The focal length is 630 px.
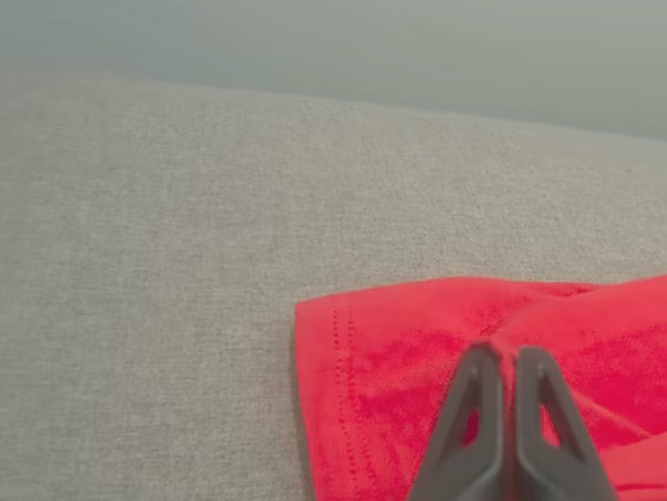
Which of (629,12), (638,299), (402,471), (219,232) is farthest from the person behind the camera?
(629,12)

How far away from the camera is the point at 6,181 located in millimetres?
283

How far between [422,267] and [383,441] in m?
0.09

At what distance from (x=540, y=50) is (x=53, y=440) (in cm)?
58.0

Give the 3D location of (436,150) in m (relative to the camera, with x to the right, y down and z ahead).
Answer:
(0.053, -0.052, 0.333)

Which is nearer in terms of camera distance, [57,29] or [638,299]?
[638,299]

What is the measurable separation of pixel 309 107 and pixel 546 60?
38.3cm

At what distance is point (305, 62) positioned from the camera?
0.66 meters

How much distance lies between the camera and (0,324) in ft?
0.74

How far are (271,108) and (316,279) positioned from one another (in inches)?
5.32

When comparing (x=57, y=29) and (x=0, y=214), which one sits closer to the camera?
(x=0, y=214)

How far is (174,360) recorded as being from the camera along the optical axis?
216 mm

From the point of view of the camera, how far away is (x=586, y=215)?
29.5cm

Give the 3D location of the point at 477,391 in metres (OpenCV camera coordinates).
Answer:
(0.020, 0.021, 0.090)

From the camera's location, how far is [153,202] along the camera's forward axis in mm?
277

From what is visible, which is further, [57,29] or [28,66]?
[57,29]

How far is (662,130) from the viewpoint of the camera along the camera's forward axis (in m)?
0.68

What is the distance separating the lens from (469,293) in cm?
21.4

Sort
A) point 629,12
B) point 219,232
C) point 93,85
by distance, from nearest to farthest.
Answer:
1. point 219,232
2. point 93,85
3. point 629,12

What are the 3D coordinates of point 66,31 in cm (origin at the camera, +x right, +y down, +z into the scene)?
(-22.7, -19.2, 64.3)

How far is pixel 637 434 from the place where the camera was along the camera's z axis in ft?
0.57

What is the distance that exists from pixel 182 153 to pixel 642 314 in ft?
0.69

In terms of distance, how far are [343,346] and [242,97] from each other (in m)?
0.19
